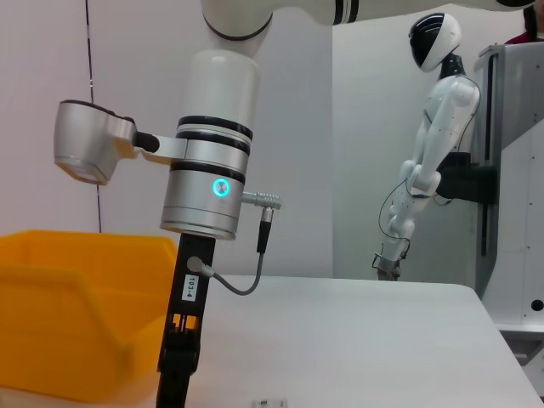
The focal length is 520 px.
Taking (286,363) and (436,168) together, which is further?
(436,168)

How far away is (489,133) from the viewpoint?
187.8cm

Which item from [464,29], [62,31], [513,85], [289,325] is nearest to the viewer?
[289,325]

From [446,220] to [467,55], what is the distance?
674 millimetres

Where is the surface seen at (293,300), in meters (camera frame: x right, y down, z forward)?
(0.037, 0.127, 0.699)

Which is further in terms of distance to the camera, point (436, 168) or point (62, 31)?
point (436, 168)

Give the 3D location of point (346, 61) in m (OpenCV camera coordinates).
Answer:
(0.343, -0.621, 2.229)

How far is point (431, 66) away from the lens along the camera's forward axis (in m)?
1.93

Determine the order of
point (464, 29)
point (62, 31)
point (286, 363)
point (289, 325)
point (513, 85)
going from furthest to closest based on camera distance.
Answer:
point (464, 29)
point (513, 85)
point (62, 31)
point (289, 325)
point (286, 363)

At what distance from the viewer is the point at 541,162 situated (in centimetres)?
179.2

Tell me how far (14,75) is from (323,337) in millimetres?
510

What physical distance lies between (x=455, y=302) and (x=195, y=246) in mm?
465

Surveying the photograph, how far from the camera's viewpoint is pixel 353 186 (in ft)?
7.53

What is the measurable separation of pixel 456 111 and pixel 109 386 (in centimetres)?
159.2

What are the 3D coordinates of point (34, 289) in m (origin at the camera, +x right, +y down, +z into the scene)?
(-0.190, 0.068, 0.428)

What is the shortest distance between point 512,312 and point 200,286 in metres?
1.83

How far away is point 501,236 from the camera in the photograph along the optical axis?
1849mm

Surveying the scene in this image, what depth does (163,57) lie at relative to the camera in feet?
2.76

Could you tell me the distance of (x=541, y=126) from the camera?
1.77 metres

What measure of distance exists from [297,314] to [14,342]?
1.058ft

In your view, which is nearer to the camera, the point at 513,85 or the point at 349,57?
the point at 513,85

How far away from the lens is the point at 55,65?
76.6cm

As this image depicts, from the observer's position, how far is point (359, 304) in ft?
2.22
